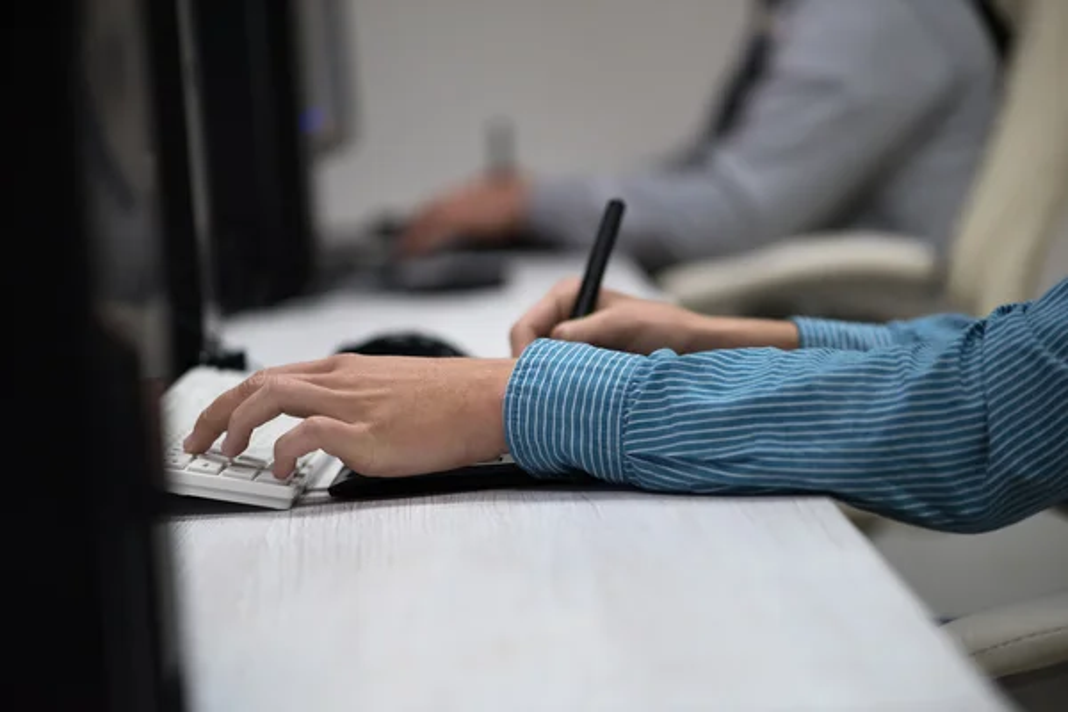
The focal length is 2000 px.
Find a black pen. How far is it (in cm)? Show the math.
Pixel: (598, 260)
Edges: (579, 317), (618, 200)
Size in the image = √((618 - 579)² + (317 - 200)²) = 123 px
Actual size ≈ 8.7 cm
Distance from the camera = focal length × actual size / size in the image = 2000 × 8.7 / 123 = 141.5 cm
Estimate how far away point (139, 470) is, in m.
0.934
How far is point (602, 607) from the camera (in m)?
1.051
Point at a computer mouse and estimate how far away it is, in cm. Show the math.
Pixel: (403, 346)
Edges: (340, 346), (465, 355)
Size in the image = √((465 - 340)² + (355 - 346)²) = 125 px
Actual size ≈ 8.8 cm
Distance from the camera = focal length × actual size / size in the image = 2000 × 8.8 / 125 = 140.8 cm
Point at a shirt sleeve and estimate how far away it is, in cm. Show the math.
Pixel: (878, 331)
Edges: (798, 335), (974, 321)
Size in the image = √((974 - 798)² + (335 - 321)²) = 177 px
Actual size ≈ 12.5 cm
Distance from the camera = focal length × actual size / size in the image = 2000 × 12.5 / 177 = 141.2 cm
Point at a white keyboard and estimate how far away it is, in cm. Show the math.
Pixel: (219, 467)
Edges: (162, 403), (296, 499)
Size in the image = √((296 - 162)² + (499 - 403)²) = 165 px
Actual size ≈ 10.1 cm
Distance from the camera = focal length × actual size / size in the image = 2000 × 10.1 / 165 = 122.4 cm
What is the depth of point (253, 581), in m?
1.113
